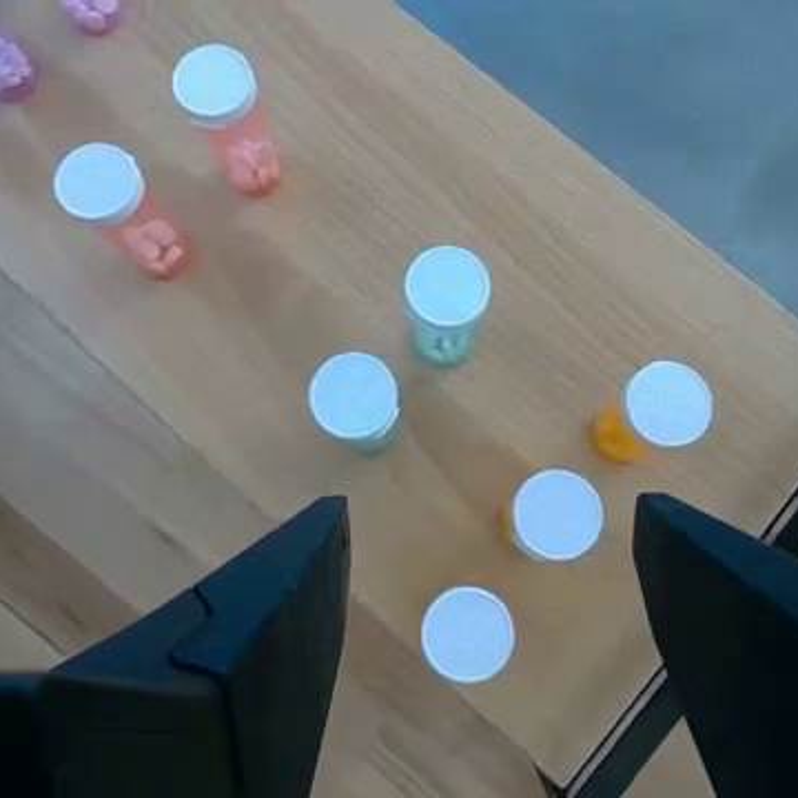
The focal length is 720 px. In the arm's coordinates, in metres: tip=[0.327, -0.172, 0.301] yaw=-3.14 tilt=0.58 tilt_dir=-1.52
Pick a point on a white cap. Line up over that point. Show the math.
White cap: pixel (468, 628)
Going straight down, the gripper lands at: (475, 547)
Error right in the picture: about -0.003 m
Error up in the picture: about -0.024 m
Picture right, in the arm's axes = (cos(yaw), sin(yaw)) = (cos(-3.14), sin(-3.14)) = (-1.000, -0.002)
Picture up, in the arm's axes = (-sin(yaw), cos(yaw)) = (0.002, -1.000)
Move = error right * picture right + error up * picture up = -0.003 * (-1.000, -0.002) + (-0.024) * (0.002, -1.000) = (0.003, 0.024) m
Target = tip + move = (0.327, -0.172) + (0.003, 0.024) = (0.330, -0.148) m
Length of the move = sqrt(0.003^2 + 0.024^2) = 0.024 m
Already lined up (within 0.02 m)? 0.024 >= 0.02, so no
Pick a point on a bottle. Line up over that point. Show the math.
Bottle: pixel (216, 85)
Going straight down, the gripper lands at: (475, 547)
Error right in the picture: about -0.085 m
Error up in the picture: about 0.145 m
Picture right, in the arm's axes = (cos(yaw), sin(yaw)) = (cos(-3.14), sin(-3.14)) = (-1.000, -0.002)
Picture up, in the arm's axes = (-sin(yaw), cos(yaw)) = (0.002, -1.000)
Move = error right * picture right + error up * picture up = -0.085 * (-1.000, -0.002) + 0.145 * (0.002, -1.000) = (0.085, -0.145) m
Target = tip + move = (0.327, -0.172) + (0.085, -0.145) = (0.412, -0.317) m
Length of the move = sqrt(0.085^2 + (-0.145)^2) = 0.168 m
Already lined up (within 0.02 m)? 0.168 >= 0.02, so no
